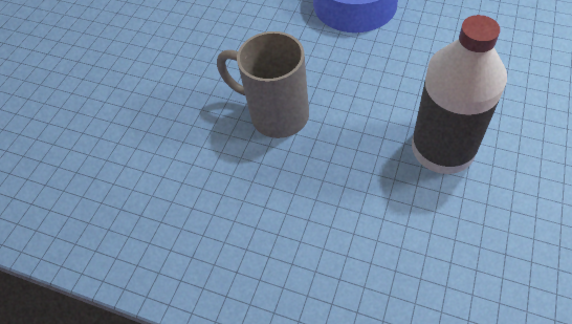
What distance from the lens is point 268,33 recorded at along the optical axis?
0.509m

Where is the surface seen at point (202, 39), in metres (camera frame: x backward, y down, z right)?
(-0.651, -0.162, -0.109)

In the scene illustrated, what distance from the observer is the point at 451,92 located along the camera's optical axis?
16.34 inches

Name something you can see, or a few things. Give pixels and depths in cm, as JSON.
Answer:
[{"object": "mug", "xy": [270, 96], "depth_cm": 49.6}]

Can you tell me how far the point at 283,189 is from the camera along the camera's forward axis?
1.721 ft

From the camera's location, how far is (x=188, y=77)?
2.029ft

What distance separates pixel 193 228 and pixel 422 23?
387mm

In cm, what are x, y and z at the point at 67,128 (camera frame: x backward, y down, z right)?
(-59.2, -4.0, -25.4)

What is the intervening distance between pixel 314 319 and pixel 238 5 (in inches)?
17.02

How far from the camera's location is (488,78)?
1.324 feet

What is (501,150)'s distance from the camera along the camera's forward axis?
52.4cm

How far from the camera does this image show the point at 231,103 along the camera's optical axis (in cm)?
59.1

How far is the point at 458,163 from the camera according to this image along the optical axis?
19.58 inches
